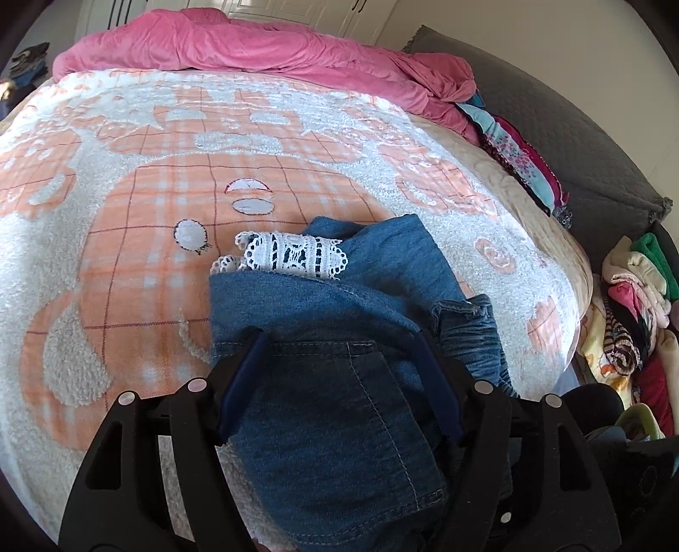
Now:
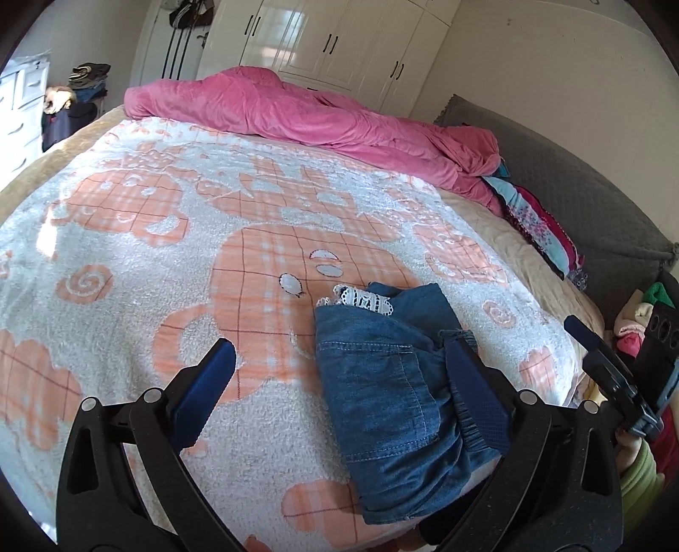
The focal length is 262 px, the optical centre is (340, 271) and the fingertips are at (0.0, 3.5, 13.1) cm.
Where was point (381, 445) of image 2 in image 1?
[338, 526]
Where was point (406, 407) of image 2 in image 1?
[374, 459]
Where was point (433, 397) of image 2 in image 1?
[422, 431]
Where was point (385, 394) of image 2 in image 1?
[332, 439]
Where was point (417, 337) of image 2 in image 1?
[388, 321]
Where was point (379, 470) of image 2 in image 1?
out of view
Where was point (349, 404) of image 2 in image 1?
[269, 458]
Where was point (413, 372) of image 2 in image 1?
[381, 385]
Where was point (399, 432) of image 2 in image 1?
[365, 501]
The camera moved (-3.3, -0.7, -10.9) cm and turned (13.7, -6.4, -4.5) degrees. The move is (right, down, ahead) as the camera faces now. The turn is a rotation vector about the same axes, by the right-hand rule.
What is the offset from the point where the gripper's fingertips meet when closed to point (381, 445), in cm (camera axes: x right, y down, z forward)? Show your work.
Same point in image 1: (338, 526)
Lens distortion: too large to triangulate
Estimated depth ≈ 14.5 cm
Right of the camera ≈ 2.8 cm
Down from the camera ≈ 11.7 cm
From the fingertips = (right, down, depth) - fingertips = (2.8, 11.7, 14.5) - (0.0, 3.5, 13.1) = (2.8, 8.2, 1.4) cm
Is that point where the fingertips would close? no
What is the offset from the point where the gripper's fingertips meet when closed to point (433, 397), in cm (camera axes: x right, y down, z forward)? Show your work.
Same point in image 1: (422, 431)
Lens distortion: large, but it mostly cancels out here
Without the rotation = (422, 431) rotated by (-13.7, 6.4, 4.5) degrees = (458, 555)
Shift in y = 555 - 397 = 158 px
Pixels from centre = 555 - 271 = 284 px
Depth = (focal length · move down - pixels from centre · move ahead) / shift = (262 · (-0.7) - 284 · (-10.9)) / 158 = (-183.4 - (-3095.6)) / 158 = 2912.2 / 158 = 18.4 cm
Right of the camera ≈ 7.6 cm
Down from the camera ≈ 10.2 cm
From the fingertips = (right, down, depth) - fingertips = (7.6, 10.2, 18.4) - (0.0, 3.5, 13.1) = (7.6, 6.7, 5.3) cm
Is that point where the fingertips would close? no
